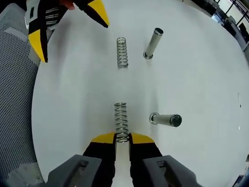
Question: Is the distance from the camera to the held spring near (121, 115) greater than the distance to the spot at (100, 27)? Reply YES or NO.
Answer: NO

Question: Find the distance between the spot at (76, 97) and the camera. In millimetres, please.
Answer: The camera is 131 mm from the spot at (76, 97).

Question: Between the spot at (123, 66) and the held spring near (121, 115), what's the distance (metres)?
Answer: It's about 0.071 m.

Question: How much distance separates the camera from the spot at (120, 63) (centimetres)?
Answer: It's roughly 14.6 cm from the lens.

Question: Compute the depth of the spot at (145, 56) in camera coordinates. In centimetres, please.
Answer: The camera is 15.1 cm from the spot at (145, 56).

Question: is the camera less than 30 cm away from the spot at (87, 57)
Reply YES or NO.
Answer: YES

